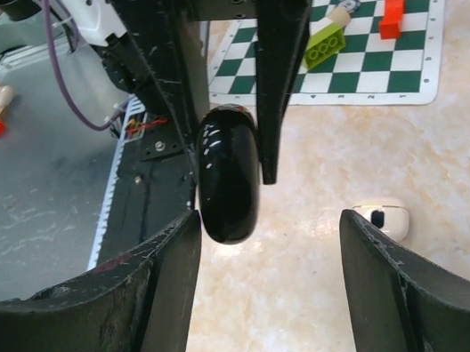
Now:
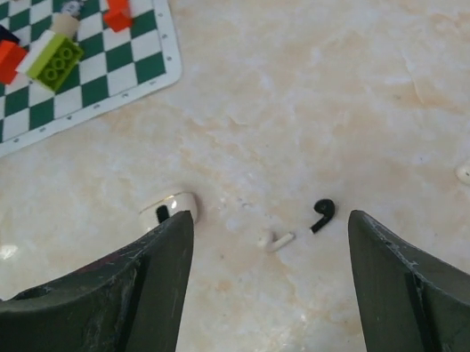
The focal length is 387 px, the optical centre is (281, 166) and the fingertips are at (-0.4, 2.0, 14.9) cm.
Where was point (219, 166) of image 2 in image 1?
[443, 200]
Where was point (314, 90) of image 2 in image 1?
out of view
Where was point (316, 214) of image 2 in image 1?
out of view
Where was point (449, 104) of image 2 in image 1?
out of view
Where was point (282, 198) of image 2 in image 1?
out of view
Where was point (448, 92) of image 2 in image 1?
out of view
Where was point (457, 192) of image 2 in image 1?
out of view
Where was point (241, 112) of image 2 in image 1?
out of view
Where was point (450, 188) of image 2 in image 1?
out of view
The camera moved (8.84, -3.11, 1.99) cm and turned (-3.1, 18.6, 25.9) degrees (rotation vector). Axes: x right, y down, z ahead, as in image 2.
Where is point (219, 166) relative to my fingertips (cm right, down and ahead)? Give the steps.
In image 1: (443, 200)
Lens distortion: small
Corrected for the turn = (443, 200) rotated by (3.1, -18.6, -25.9) degrees = (307, 136)
Disparity in x = 307 - 219 = 88 px
Pixels from centre = 307 - 281 = 26 px
Depth = (focal length * move right - pixels from centre * move ahead) / disparity = (387 * 8.84 - 26 * 1.99) / 88 = (3421.08 - 51.74) / 88 = 3369.34 / 88 = 38.3 cm
Right of the camera = (x - centre x) * depth / focal length = (219 - 281) * 38.3 / 387 = -6.1 cm
Down from the camera = (y - centre y) * depth / focal length = (166 - 166) * 38.3 / 387 = 0.0 cm
Offset = (right, down, depth) - fingertips = (-6.1, 0.0, 38.3) - (-0.4, 2.0, 14.9) = (-5.7, -2.0, 23.4) cm
Between the fingers? no
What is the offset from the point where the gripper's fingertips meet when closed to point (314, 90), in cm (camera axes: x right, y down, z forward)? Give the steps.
In image 1: out of view, so can't triangulate
Estimated depth ~ 38.4 cm
Right of the camera = (x - centre x) * depth / focal length = (314 - 281) * 38.4 / 387 = 3.3 cm
Down from the camera = (y - centre y) * depth / focal length = (90 - 166) * 38.4 / 387 = -7.5 cm
Offset = (right, down, depth) - fingertips = (3.3, -7.5, 38.4) - (-0.4, 2.0, 14.9) = (3.7, -9.5, 23.5) cm
Between the fingers? no
